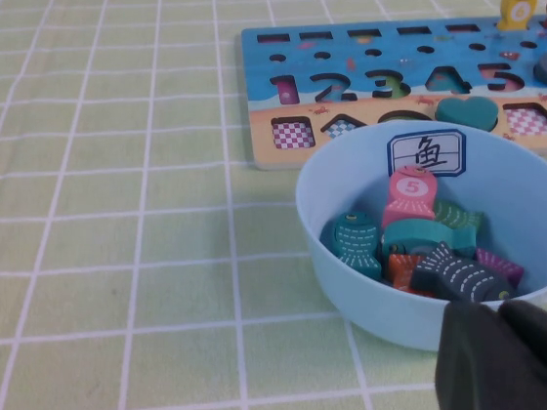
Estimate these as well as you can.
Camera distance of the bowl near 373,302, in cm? 22.8 centimeters
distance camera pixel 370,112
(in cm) 39.0 centimeters
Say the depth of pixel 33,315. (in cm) 27.0 centimeters
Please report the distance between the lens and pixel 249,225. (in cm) 31.5 centimeters
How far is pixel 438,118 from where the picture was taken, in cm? 37.9 centimeters
